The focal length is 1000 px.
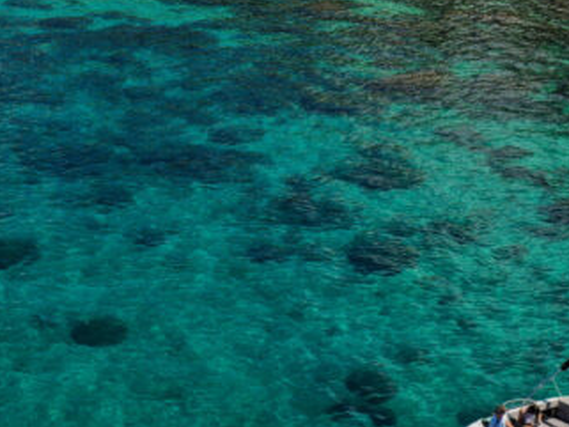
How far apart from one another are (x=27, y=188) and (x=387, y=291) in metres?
14.6

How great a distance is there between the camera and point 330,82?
48.5 m

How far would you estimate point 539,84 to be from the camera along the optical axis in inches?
1918

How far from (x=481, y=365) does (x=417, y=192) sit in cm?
1095

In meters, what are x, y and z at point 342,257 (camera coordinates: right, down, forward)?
(1.97, 1.42, 32.99)

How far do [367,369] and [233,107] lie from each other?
20.6 m

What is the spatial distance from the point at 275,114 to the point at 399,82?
292 inches

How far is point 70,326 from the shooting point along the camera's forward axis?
29.3m

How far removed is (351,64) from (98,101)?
13382 millimetres

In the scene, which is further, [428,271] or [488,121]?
[488,121]

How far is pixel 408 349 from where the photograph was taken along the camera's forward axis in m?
28.3

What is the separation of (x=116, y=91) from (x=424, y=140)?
15.2m

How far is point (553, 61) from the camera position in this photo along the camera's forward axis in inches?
2055

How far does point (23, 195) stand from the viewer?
36.8 metres

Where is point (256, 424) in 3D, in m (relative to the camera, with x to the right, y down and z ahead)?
(-0.67, 5.24, 25.55)

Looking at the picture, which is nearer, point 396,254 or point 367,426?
point 367,426

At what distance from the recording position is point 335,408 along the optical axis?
85.8ft

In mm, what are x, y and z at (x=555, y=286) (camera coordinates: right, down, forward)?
(8574, 2266, 31240)

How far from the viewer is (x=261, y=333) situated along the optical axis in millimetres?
29179

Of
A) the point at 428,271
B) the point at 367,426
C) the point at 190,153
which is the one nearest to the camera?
the point at 367,426

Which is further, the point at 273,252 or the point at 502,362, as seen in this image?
the point at 273,252

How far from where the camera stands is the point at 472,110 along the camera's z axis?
44969 millimetres

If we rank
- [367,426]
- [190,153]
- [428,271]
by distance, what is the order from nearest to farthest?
[367,426]
[428,271]
[190,153]
